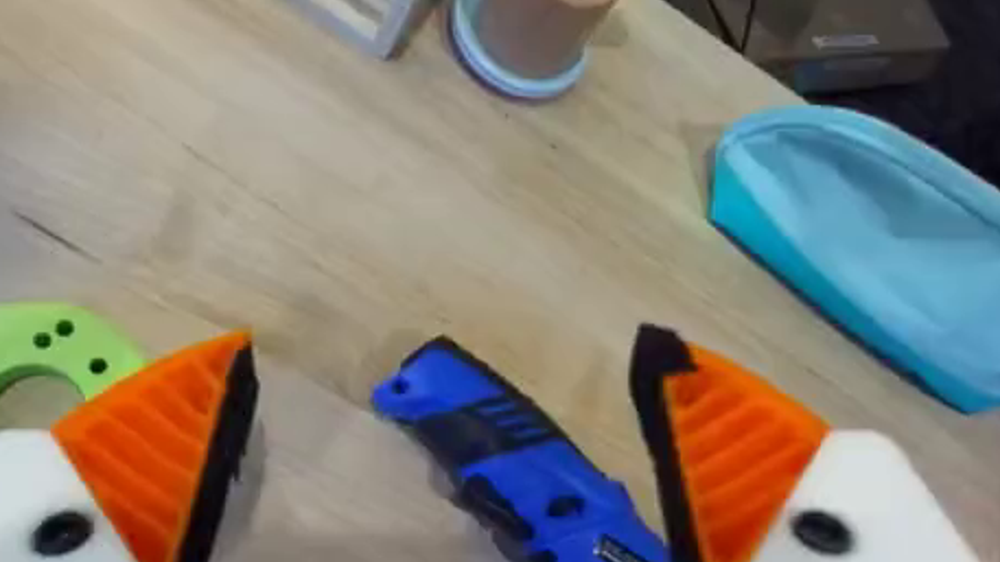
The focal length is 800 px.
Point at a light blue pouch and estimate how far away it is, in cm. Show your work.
Pixel: (913, 246)
Edges: (854, 339), (973, 174)
Size in the image = √((973 - 854)² + (339 - 174)²) = 203 px
Physical size ≈ 10.6 cm
Depth = focal length × physical size / size in the image = 800 × 10.6 / 203 = 41.8 cm
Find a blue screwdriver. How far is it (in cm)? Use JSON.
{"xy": [539, 495], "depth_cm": 32.2}
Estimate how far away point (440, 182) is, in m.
0.394
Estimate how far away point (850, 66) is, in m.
1.772
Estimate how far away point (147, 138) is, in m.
0.351
